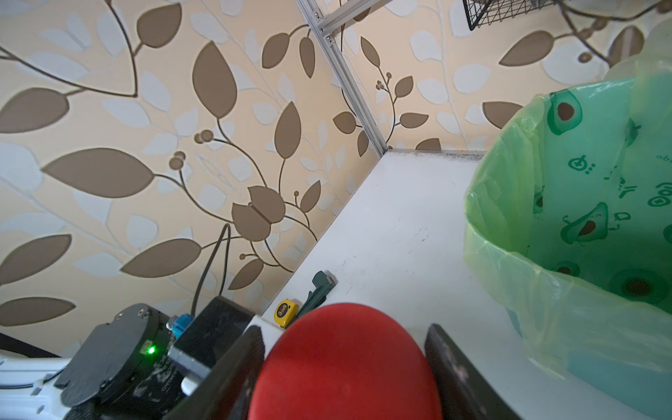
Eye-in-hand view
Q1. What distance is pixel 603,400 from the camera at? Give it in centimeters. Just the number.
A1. 28

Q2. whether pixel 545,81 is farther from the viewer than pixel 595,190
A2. Yes

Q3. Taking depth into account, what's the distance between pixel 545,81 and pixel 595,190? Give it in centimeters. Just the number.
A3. 27

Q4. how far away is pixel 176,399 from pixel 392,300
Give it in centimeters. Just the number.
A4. 39

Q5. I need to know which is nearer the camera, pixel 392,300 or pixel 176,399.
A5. pixel 176,399

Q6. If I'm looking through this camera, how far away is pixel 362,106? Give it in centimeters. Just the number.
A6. 81

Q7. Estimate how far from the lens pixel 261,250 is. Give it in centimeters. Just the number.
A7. 71

